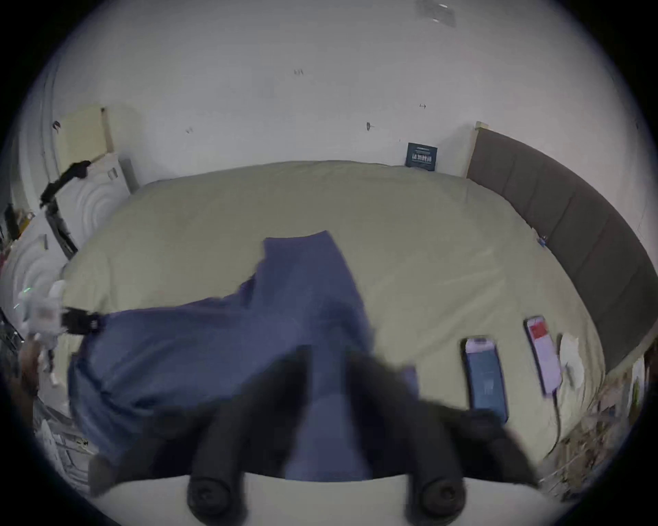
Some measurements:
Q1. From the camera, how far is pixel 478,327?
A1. 10.0 inches from the camera.

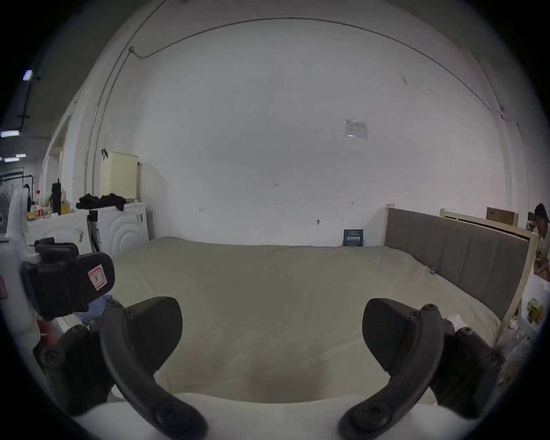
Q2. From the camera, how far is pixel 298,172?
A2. 47.9 inches from the camera.

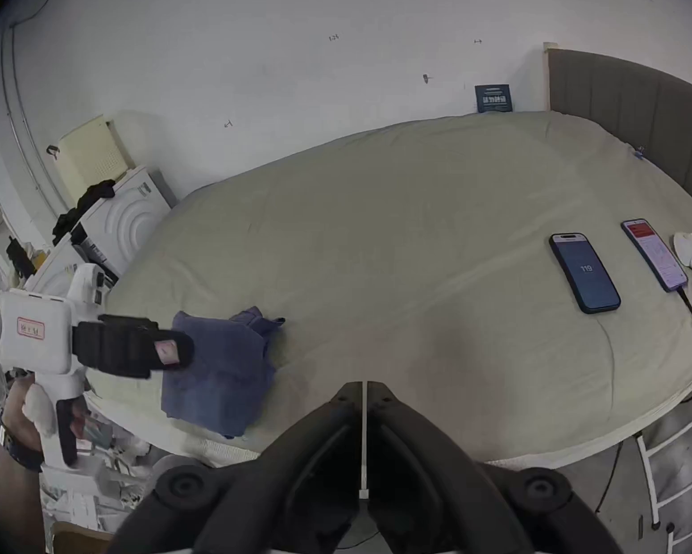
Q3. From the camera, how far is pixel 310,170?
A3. 32.2 inches from the camera.

